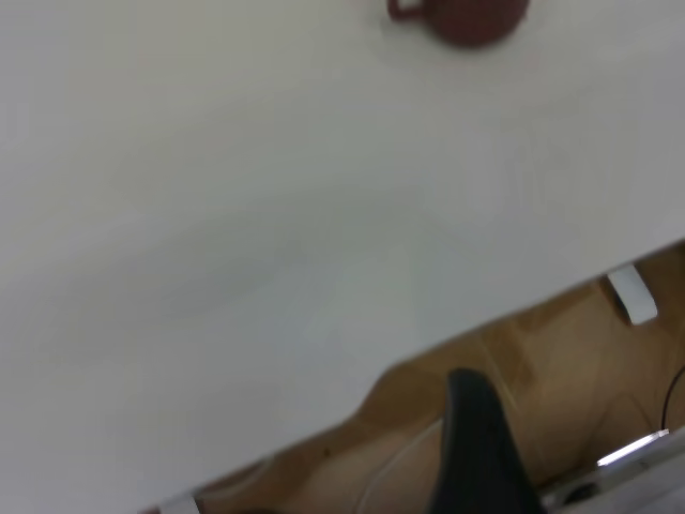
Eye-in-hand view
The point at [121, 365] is 0.0cm above the work surface.
